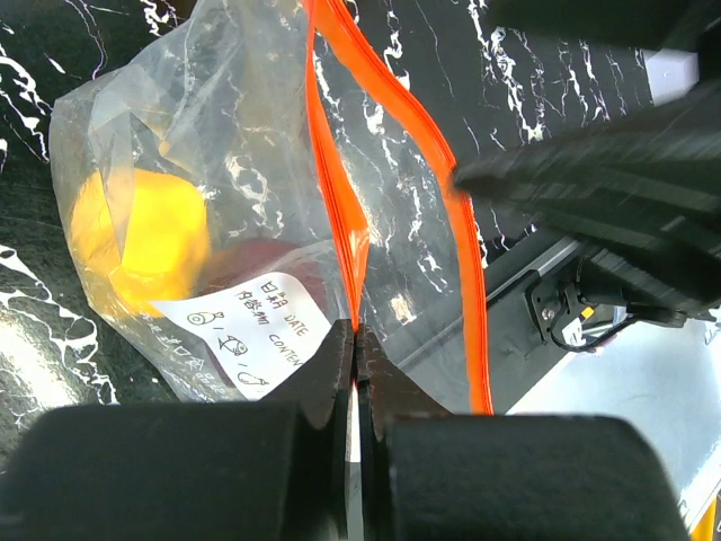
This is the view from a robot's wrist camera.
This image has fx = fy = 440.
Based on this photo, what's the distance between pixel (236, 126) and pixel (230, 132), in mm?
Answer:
6 mm
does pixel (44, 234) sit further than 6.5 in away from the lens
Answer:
Yes
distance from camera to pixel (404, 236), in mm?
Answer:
411 mm
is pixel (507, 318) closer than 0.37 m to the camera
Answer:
No
